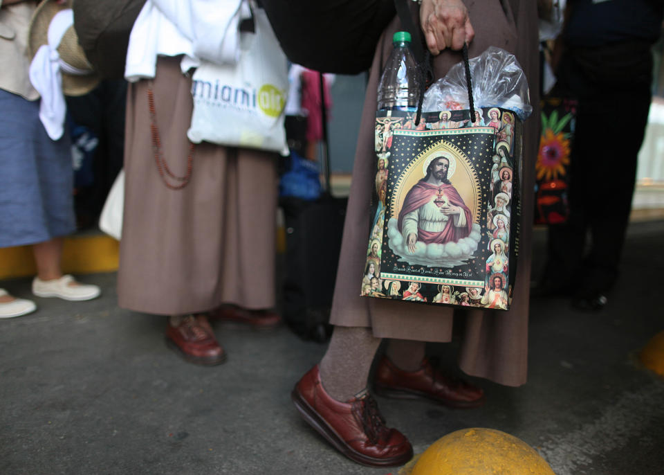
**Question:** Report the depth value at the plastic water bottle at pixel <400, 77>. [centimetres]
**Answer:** 98.7cm.

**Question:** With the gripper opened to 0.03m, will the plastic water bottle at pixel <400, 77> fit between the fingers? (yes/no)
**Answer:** No.

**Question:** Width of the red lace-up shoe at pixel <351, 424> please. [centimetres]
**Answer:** 11.7cm.

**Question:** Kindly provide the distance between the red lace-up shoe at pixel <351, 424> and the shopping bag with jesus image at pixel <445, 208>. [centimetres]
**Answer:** 45.6cm.

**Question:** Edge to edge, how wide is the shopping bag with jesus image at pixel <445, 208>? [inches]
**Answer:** 8.9in.

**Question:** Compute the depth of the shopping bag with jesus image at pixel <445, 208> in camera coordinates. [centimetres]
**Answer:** 91.0cm.

